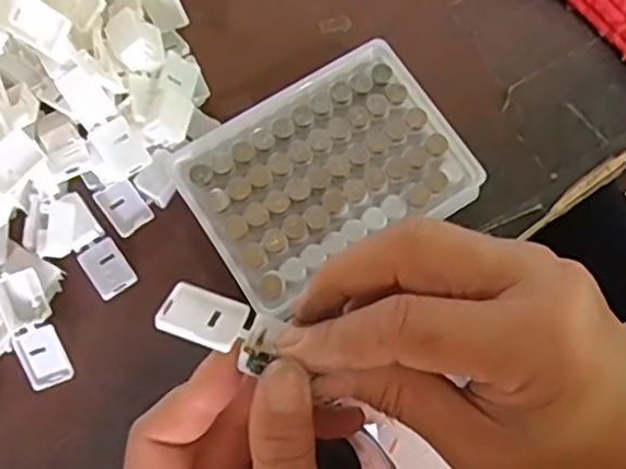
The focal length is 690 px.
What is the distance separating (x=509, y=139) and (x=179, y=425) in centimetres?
23.8

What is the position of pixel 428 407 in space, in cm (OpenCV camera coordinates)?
(3.7, 5.5, 22.1)

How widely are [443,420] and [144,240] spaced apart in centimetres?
19.4

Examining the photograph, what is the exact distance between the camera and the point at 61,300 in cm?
34.5

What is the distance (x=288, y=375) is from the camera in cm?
22.3

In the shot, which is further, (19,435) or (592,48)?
(592,48)

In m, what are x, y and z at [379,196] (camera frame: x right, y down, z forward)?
(0.033, -0.018, 0.339)

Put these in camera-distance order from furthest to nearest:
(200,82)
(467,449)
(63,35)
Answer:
(200,82) → (63,35) → (467,449)

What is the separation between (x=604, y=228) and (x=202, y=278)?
33.1 centimetres

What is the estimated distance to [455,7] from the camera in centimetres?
39.9

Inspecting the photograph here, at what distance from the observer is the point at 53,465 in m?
0.32

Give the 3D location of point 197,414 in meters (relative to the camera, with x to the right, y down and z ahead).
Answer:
(-0.038, 0.059, 0.229)

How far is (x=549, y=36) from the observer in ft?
1.29

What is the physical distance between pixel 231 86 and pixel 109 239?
0.11 meters

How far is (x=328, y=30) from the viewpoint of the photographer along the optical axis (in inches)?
15.52

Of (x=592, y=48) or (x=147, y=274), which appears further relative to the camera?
(x=592, y=48)

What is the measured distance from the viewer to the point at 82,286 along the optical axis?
34.6cm

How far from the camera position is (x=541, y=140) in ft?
1.23

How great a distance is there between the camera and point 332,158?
342 millimetres

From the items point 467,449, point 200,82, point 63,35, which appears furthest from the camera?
point 200,82

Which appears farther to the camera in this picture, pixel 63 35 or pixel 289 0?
pixel 289 0

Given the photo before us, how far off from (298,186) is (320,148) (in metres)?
0.02

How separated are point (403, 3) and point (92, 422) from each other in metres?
0.28
